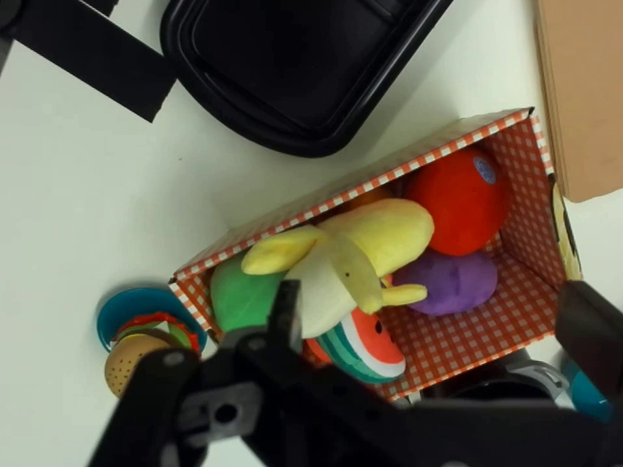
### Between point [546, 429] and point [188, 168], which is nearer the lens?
point [546, 429]

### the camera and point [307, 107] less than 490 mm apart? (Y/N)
Y

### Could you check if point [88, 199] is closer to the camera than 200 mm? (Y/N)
N

